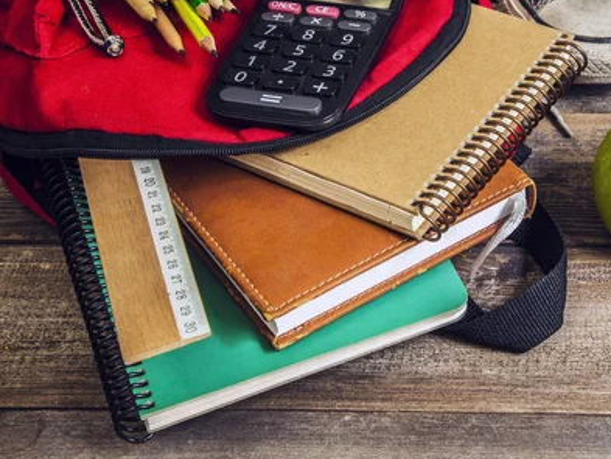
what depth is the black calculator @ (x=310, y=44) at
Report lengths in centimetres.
77.5 centimetres
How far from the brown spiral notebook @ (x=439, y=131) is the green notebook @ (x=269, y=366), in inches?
5.4 inches
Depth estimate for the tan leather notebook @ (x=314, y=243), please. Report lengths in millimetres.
728 millimetres
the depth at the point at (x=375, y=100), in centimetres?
75.8 centimetres
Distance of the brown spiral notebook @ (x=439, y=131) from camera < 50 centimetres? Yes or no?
No
